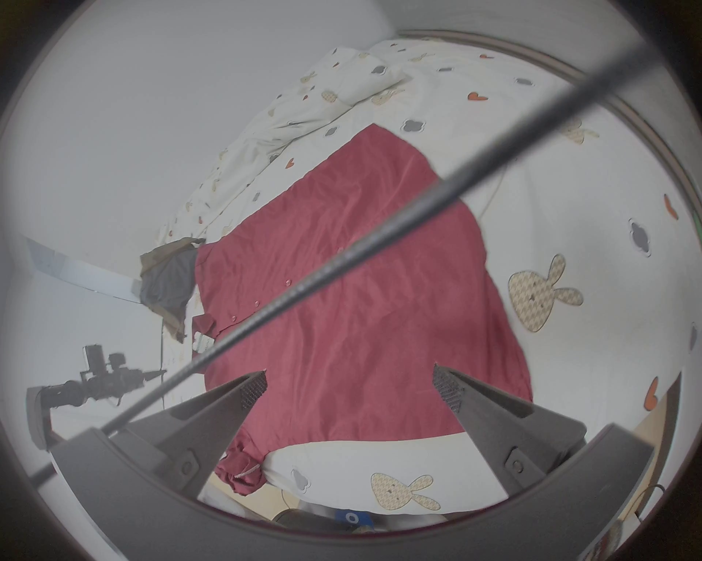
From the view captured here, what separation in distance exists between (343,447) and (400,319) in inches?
7.17

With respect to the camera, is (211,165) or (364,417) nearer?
(364,417)

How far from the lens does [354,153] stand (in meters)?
0.310

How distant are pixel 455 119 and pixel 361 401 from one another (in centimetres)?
44.0

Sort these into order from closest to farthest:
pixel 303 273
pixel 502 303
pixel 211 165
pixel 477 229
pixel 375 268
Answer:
pixel 502 303, pixel 477 229, pixel 375 268, pixel 303 273, pixel 211 165

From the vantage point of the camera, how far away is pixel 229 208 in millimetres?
619

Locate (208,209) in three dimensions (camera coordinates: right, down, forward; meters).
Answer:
(-0.665, -0.335, 0.721)

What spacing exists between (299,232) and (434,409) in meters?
0.329

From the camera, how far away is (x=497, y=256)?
16.5 centimetres

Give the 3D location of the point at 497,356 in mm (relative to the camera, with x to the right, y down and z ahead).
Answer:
(133, 68, 137)

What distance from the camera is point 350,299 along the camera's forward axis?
0.766ft

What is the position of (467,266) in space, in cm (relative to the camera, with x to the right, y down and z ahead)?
(11.6, -1.4, 17.1)

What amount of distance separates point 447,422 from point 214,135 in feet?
4.452

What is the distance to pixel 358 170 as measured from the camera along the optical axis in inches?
11.62

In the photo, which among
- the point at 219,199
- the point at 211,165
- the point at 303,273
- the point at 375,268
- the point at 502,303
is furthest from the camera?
the point at 211,165

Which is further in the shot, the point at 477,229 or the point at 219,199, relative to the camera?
the point at 219,199

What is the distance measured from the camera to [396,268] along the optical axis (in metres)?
0.212

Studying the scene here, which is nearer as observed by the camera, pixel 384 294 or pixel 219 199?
pixel 384 294

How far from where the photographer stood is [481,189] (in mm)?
186

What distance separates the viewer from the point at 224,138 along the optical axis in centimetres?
75.2

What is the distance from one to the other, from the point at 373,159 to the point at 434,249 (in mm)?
201

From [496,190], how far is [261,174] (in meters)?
0.640

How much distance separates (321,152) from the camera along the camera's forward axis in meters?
0.388
